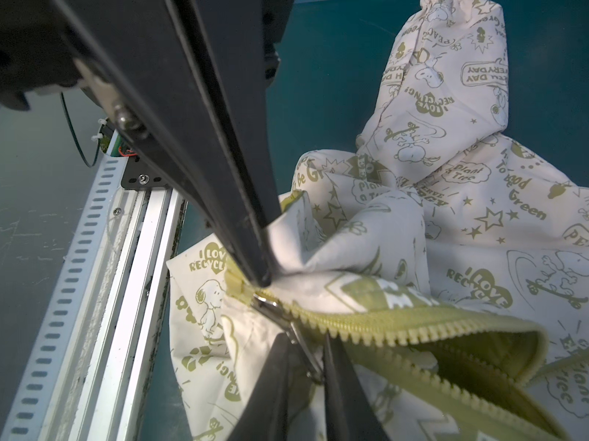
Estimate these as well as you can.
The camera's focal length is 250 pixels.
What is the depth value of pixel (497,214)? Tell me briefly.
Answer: Pixel (497,214) lies at roughly 23.9 centimeters from the camera.
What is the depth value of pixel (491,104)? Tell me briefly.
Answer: Pixel (491,104) lies at roughly 26.6 centimeters from the camera.
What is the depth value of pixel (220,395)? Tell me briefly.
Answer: Pixel (220,395) lies at roughly 22.7 centimeters from the camera.
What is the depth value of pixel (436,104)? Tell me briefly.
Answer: Pixel (436,104) lies at roughly 27.3 centimeters from the camera.
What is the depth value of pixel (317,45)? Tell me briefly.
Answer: Pixel (317,45) lies at roughly 39.4 centimeters from the camera.
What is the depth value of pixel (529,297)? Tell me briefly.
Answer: Pixel (529,297) lies at roughly 21.2 centimeters from the camera.
